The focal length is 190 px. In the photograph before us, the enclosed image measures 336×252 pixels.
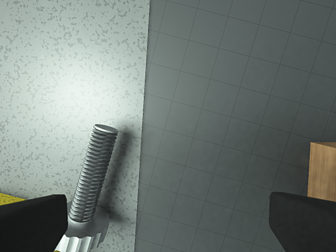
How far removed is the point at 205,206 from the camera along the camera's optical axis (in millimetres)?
177

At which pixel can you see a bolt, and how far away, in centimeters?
[88, 195], 14.6 centimeters

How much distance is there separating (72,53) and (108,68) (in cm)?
3.5

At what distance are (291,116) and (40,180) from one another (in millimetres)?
238

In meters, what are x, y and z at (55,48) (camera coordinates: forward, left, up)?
(0.170, 0.101, 0.069)

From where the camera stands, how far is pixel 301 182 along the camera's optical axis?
0.171 m

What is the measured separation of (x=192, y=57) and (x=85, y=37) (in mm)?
97

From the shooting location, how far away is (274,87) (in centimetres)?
16.6

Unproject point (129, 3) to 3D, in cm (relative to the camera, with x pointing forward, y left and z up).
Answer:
(16.4, 3.3, 10.6)

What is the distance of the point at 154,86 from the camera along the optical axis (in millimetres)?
170

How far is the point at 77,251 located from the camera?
13.6cm

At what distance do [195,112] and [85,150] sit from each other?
0.108 m

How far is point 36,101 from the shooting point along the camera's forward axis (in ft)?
0.572

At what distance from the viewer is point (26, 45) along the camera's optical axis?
0.170 meters

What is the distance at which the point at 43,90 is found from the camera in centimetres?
17.3
